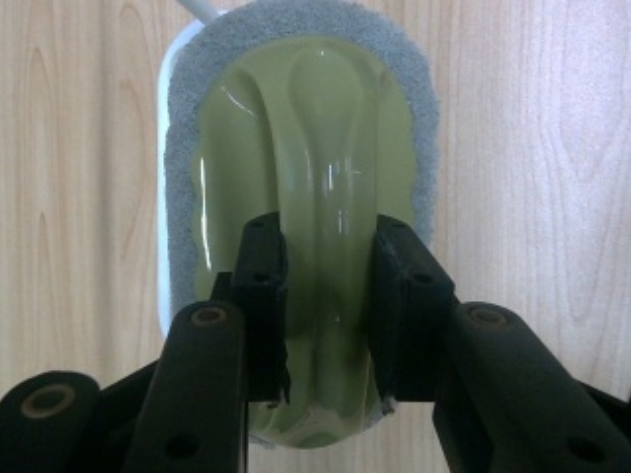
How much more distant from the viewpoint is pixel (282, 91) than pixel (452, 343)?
approximately 2.2 cm
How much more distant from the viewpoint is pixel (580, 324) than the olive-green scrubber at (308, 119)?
approximately 9.3 cm
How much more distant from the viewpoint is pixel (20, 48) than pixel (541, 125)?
approximately 5.4 cm
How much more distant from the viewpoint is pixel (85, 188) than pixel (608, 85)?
approximately 5.5 cm
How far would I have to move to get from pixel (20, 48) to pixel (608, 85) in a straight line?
approximately 30.4 cm
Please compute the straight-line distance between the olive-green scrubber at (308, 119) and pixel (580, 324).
approximately 16.0 cm
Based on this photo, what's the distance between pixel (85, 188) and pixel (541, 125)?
approximately 23.3 cm
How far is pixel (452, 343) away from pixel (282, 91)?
approximately 6.3 cm
